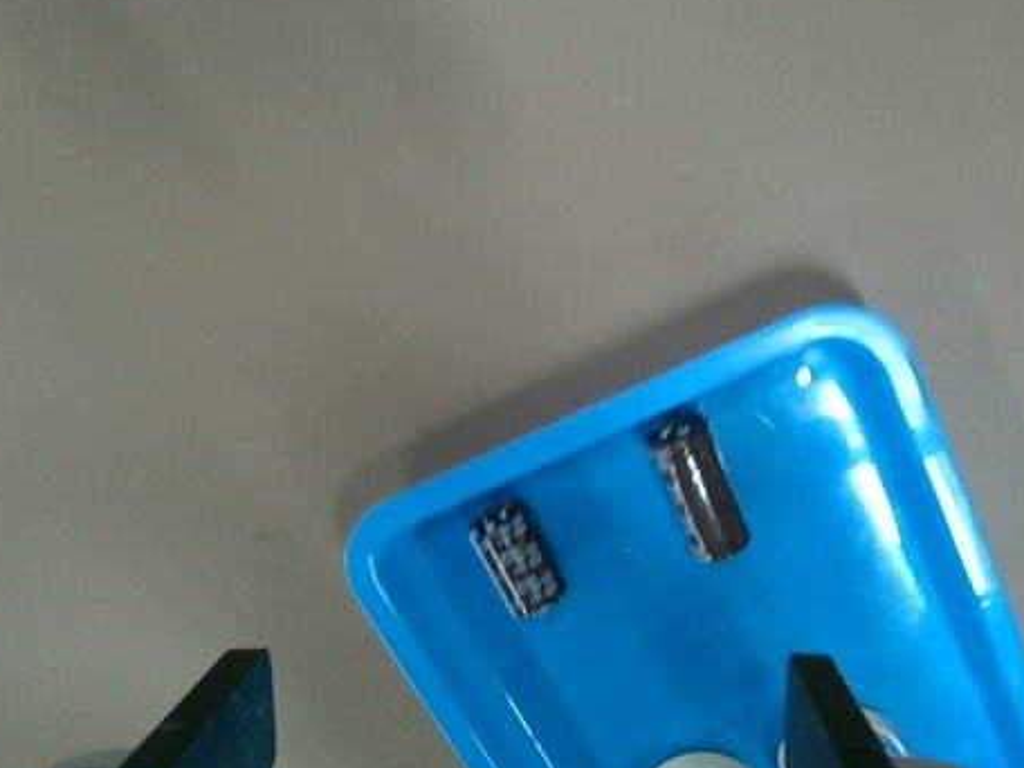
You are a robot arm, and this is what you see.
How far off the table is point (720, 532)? 32 millimeters
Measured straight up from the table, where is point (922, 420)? 34 millimeters
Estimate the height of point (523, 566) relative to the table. 31 millimeters
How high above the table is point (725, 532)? 32 millimeters
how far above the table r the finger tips 236 millimeters
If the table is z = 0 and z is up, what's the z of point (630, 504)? 0 millimeters
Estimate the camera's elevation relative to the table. 373 millimeters
